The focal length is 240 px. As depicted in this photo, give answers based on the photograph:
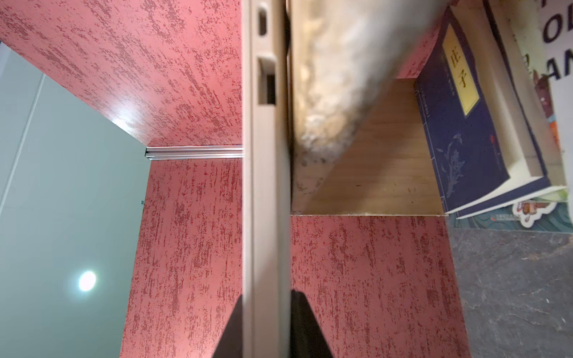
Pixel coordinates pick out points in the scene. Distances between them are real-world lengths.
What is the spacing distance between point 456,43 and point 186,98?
20.66 inches

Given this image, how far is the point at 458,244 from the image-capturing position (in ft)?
2.20

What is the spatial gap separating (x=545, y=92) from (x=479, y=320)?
0.60 metres

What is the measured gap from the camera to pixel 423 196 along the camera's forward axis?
35.7cm

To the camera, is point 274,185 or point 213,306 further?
point 213,306

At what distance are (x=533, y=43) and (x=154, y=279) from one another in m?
0.93

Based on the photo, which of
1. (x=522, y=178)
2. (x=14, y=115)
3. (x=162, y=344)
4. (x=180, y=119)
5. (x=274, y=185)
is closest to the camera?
(x=274, y=185)

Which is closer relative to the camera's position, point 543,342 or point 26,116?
point 543,342

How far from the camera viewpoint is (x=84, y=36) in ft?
1.28

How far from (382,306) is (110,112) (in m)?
0.90

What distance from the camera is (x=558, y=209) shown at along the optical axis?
0.684 ft

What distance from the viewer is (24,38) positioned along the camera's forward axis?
391 millimetres

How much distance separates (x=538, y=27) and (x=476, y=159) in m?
0.11

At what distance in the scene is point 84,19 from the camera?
0.36 meters

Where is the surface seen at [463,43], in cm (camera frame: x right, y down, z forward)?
(17.4, -12.6, 25.1)

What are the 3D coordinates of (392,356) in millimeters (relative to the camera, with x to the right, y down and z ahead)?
(276, 440, 693)

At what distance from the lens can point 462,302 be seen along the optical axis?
664mm

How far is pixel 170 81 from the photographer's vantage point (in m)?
0.51

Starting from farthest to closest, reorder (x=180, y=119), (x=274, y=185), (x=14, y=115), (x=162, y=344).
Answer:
(x=14, y=115) > (x=162, y=344) > (x=180, y=119) > (x=274, y=185)

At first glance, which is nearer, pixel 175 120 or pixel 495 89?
pixel 495 89

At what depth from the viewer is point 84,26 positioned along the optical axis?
1.227 feet

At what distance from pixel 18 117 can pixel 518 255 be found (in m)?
2.22

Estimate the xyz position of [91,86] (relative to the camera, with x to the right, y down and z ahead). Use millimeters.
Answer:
(-445, -196, 516)
